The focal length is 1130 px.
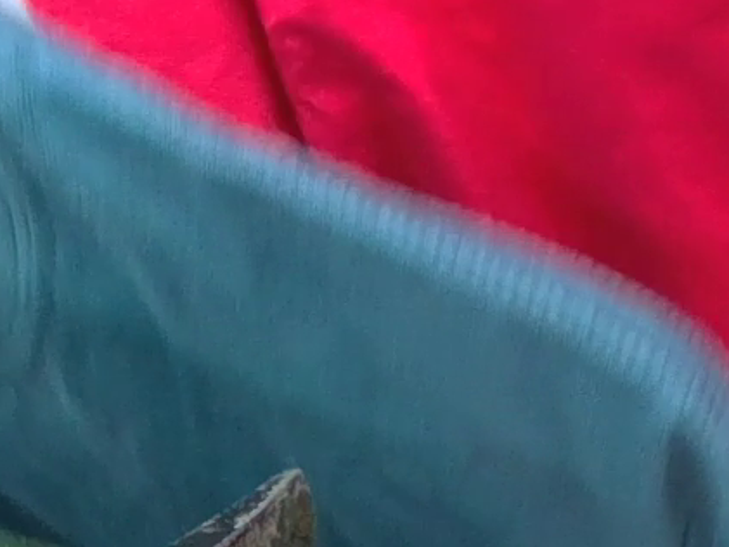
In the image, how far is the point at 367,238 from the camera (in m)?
0.160

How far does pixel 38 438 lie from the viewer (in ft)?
0.683

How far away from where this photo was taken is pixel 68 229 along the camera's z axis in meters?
0.181

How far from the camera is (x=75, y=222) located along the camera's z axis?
7.07 inches

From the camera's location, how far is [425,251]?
15.8cm

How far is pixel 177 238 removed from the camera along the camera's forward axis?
0.567ft

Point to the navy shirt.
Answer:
(433, 383)
